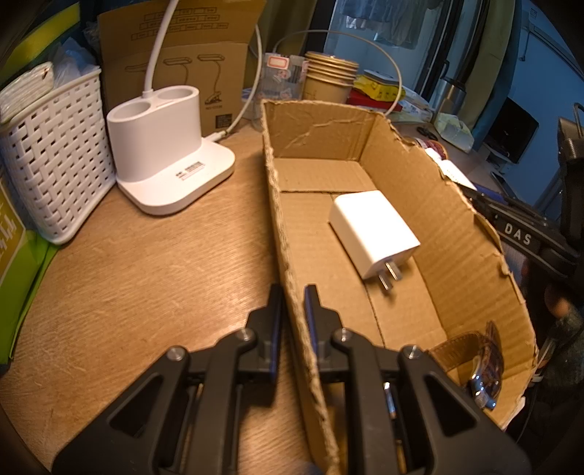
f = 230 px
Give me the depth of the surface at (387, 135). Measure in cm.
Depth: 18.9cm.
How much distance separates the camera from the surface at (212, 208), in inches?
The camera is 6.6in from the surface at (212, 208).
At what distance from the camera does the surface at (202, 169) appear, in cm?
Roughly 18.0cm.
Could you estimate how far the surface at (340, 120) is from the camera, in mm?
Roughly 201mm.
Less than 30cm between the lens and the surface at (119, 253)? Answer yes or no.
yes
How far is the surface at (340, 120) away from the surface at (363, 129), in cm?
roughly 3.0cm
